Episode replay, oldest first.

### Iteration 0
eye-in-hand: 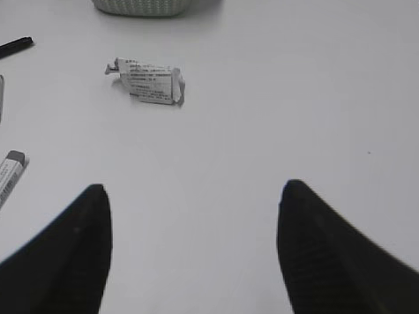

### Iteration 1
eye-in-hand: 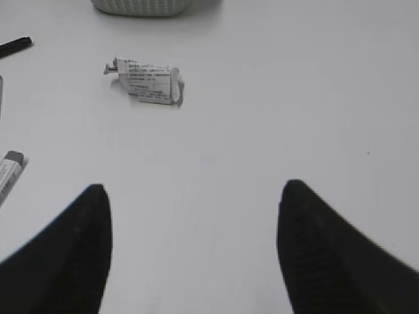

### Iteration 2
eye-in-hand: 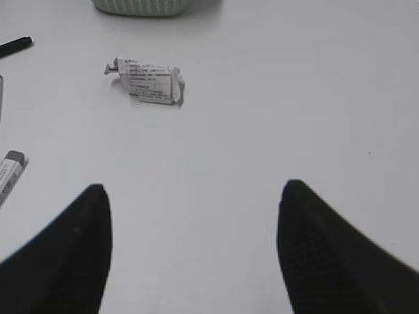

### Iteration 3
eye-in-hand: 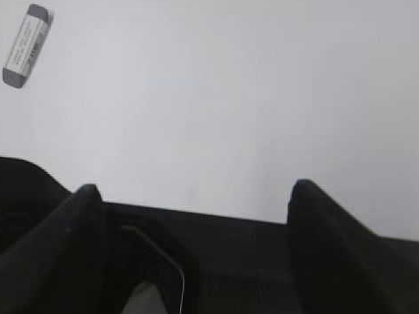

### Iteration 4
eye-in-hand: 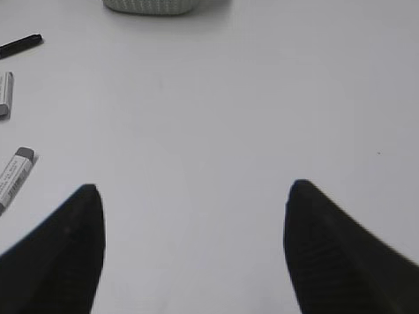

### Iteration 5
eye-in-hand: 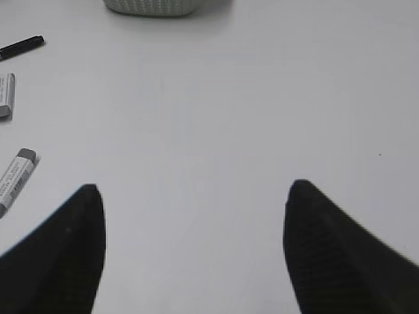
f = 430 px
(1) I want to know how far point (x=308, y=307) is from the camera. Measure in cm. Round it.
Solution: 11
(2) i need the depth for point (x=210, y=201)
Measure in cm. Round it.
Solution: 38
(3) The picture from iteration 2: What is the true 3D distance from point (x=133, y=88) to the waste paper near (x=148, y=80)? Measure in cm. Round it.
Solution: 2
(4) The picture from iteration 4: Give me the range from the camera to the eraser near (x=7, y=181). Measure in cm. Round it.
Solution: 38
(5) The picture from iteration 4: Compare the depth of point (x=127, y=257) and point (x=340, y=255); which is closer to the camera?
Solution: point (x=340, y=255)
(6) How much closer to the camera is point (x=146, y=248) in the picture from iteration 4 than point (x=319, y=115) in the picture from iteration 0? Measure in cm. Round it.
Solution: 8
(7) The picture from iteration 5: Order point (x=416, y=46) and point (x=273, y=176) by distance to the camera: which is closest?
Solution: point (x=273, y=176)
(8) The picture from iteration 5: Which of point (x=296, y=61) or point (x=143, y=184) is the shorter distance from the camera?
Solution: point (x=143, y=184)
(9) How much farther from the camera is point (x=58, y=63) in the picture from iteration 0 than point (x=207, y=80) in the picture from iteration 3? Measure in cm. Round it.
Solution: 13
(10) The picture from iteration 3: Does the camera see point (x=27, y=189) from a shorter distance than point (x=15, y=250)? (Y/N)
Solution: N.
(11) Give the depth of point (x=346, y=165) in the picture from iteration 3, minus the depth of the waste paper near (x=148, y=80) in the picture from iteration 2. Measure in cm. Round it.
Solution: -9
